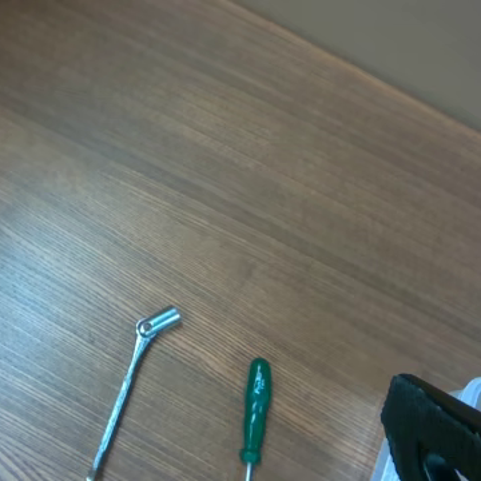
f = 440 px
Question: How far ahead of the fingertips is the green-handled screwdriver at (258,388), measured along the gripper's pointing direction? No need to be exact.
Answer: The gripper's remaining advance to be level with the green-handled screwdriver at (258,388) is 0.18 m.

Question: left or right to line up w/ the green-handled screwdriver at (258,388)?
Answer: To grasp the green-handled screwdriver at (258,388), the jaws have to slide right.

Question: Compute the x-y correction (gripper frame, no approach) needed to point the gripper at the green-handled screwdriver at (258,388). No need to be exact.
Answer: To center the green-handled screwdriver at (258,388) on the tool axis, the gripper moves 0.06 m right and 0.17 m down.

